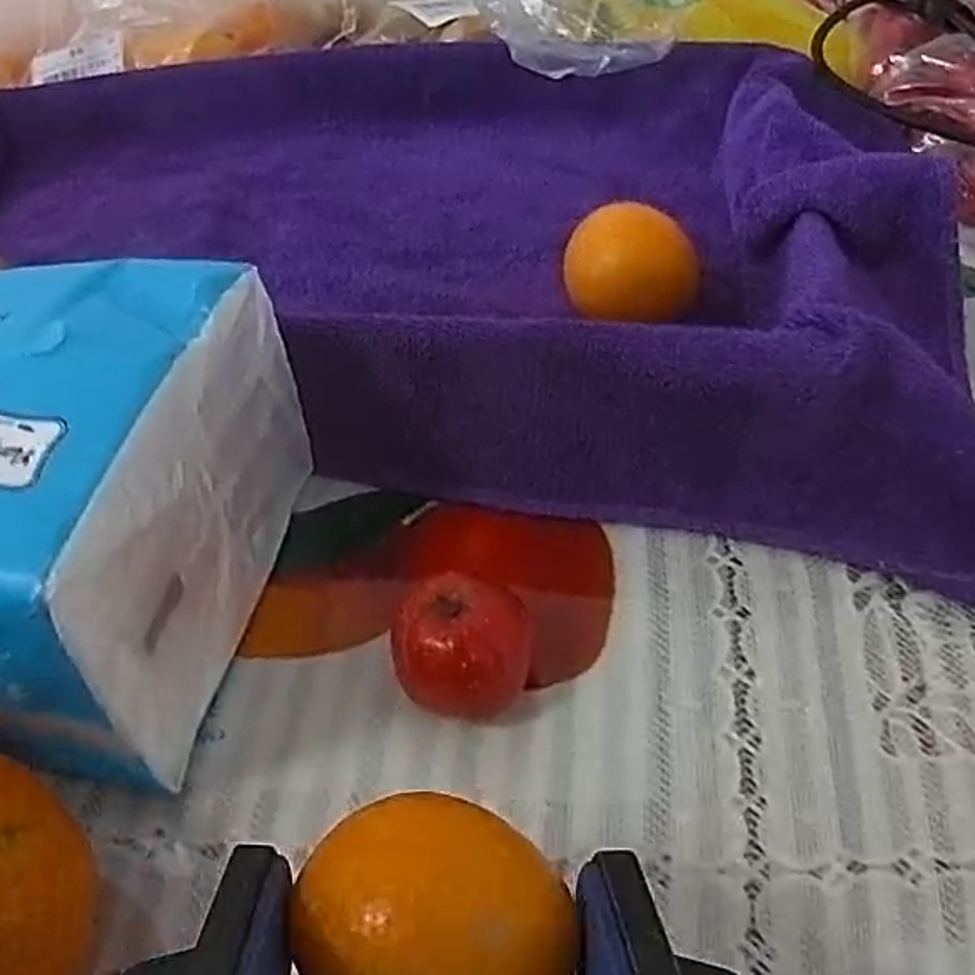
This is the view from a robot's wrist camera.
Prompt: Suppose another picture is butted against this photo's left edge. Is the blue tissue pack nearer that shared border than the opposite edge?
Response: yes

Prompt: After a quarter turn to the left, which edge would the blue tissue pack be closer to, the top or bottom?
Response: bottom

